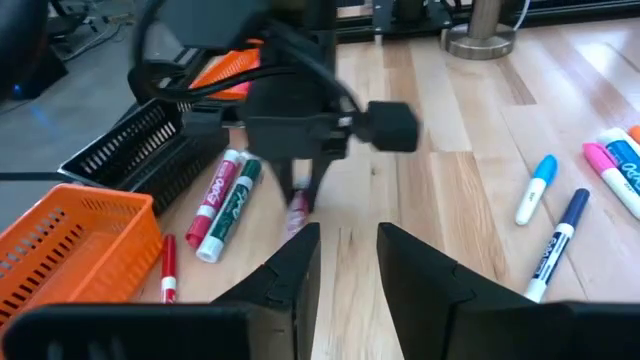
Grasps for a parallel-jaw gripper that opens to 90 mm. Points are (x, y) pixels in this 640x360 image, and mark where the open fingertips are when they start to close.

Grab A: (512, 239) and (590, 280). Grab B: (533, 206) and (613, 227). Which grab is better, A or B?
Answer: A

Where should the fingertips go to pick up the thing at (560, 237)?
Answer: [[535, 230], [583, 252]]

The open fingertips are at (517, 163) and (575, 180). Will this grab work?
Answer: Yes

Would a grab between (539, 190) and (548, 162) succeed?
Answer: No

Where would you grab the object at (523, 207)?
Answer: [[514, 183], [557, 199]]

